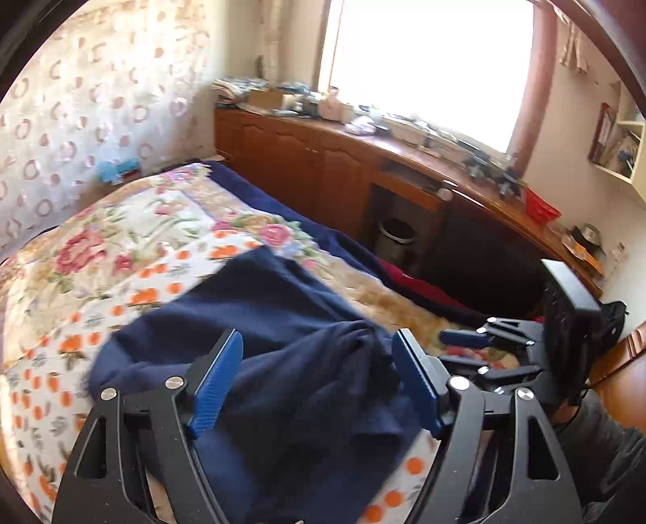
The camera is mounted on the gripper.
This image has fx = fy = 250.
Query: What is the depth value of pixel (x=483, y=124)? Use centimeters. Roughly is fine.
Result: Close to 100 cm.
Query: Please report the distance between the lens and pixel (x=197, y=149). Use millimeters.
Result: It's roughly 1727 mm from the lens.
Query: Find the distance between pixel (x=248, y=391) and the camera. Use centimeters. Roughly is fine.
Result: Estimated at 19 cm.
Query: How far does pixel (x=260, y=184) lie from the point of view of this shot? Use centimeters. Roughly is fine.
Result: Maybe 171 cm.
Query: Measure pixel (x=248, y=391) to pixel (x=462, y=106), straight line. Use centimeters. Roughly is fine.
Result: I'd say 162 cm.
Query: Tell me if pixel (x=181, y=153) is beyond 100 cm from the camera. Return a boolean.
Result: True
